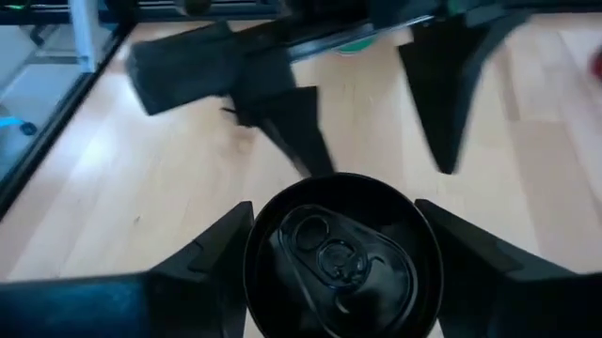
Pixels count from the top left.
By how much does the camera's distance to the spot at (x=467, y=36) exceed its distance to the spot at (x=235, y=93)? Round it. Reply in plain English.
=> The depth of the spot at (x=467, y=36) minus the depth of the spot at (x=235, y=93) comes out to 3 centimetres.
Along the viewing direction, how far away is the spot at (x=463, y=116)? Round it. Reply in plain English.
=> The camera sees the spot at (x=463, y=116) at a depth of 15 centimetres.
which is deeper the spot at (x=403, y=202) or the spot at (x=446, y=35)
Reply in plain English.
=> Between the spot at (x=446, y=35) and the spot at (x=403, y=202), the one that lies farther from the camera is the spot at (x=446, y=35).
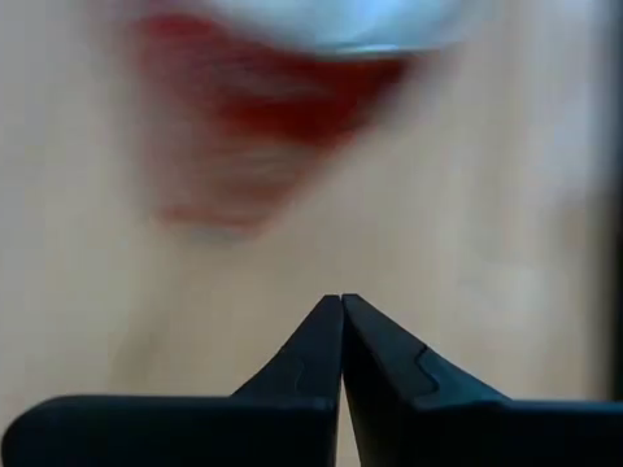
By how much does the camera's distance to the spot at (x=426, y=96) exceed its distance to the spot at (x=104, y=315)? Round it. Reply in plain English.
=> The depth of the spot at (x=426, y=96) minus the depth of the spot at (x=104, y=315) comes out to 7 centimetres.
Along the viewing direction, how far away is the spot at (x=537, y=192)? Round it. Reply in plain English.
=> The camera sees the spot at (x=537, y=192) at a depth of 23 centimetres.
which is deeper the spot at (x=615, y=391) or the spot at (x=5, y=297)
Reply in plain English.
=> Between the spot at (x=5, y=297) and the spot at (x=615, y=391), the one that lies farther from the camera is the spot at (x=615, y=391).
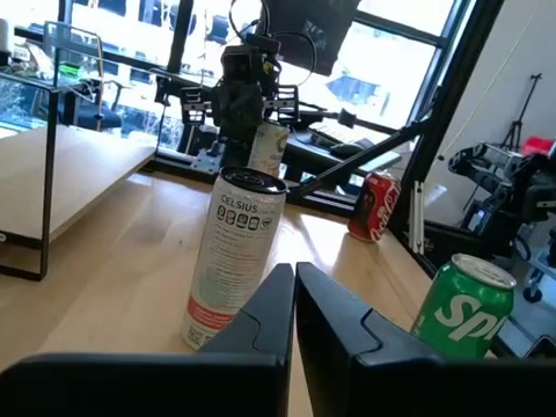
By how much does the camera's distance to the spot at (x=89, y=42) exceed its distance to the spot at (x=160, y=344)? Round it. Reply in plain English.
=> The depth of the spot at (x=89, y=42) minus the depth of the spot at (x=160, y=344) comes out to 253 centimetres.
Along the viewing direction, how far away is the spot at (x=370, y=202)? Round it. Reply in plain English.
=> The camera sees the spot at (x=370, y=202) at a depth of 67 centimetres.
which is deeper the spot at (x=348, y=346) or the spot at (x=34, y=276)
Reply in plain English.
=> Between the spot at (x=34, y=276) and the spot at (x=348, y=346), the one that lies farther from the camera is the spot at (x=34, y=276).
